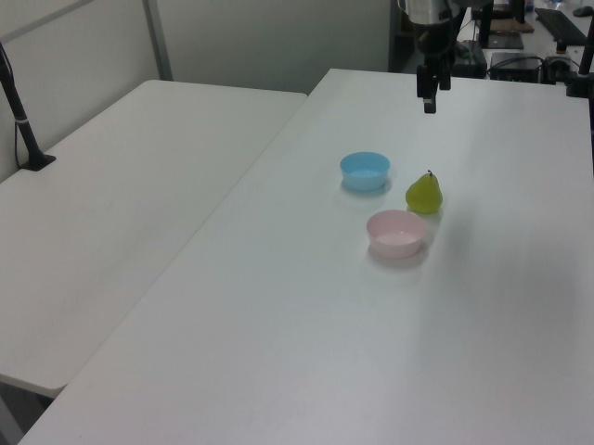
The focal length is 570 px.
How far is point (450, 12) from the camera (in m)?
0.96
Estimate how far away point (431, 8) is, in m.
0.95
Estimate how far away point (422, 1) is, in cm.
95.1
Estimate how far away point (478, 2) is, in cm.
85.0
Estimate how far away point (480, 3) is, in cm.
85.2
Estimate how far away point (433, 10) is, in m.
0.95
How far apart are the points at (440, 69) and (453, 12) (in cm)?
10.3
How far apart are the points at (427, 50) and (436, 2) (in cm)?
8.9
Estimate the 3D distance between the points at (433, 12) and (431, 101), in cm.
16.1
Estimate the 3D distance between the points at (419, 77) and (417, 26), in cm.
9.0
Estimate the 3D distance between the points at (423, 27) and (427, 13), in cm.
4.1
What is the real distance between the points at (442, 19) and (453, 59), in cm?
15.7
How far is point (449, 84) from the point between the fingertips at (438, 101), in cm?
4.7
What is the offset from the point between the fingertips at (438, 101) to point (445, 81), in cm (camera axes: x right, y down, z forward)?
1.8, -4.3, 1.3
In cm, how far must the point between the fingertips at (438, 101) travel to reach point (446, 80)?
5.0
